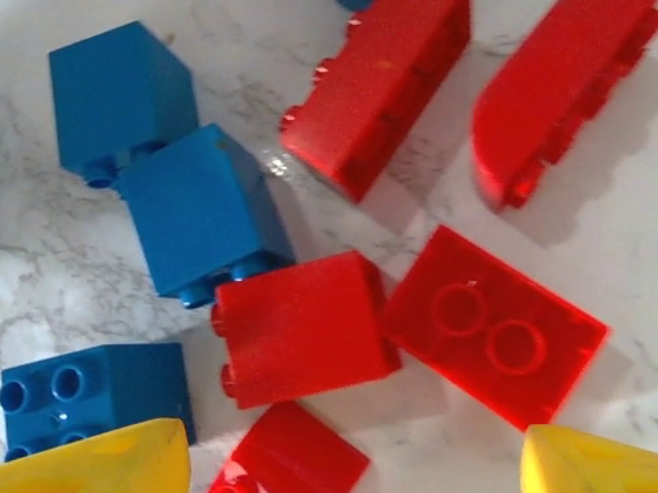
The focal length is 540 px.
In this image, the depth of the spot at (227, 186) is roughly 14 centimeters.
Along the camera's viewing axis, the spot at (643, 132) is 15 centimeters out.
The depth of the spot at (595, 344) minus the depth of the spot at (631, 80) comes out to -3 centimeters.
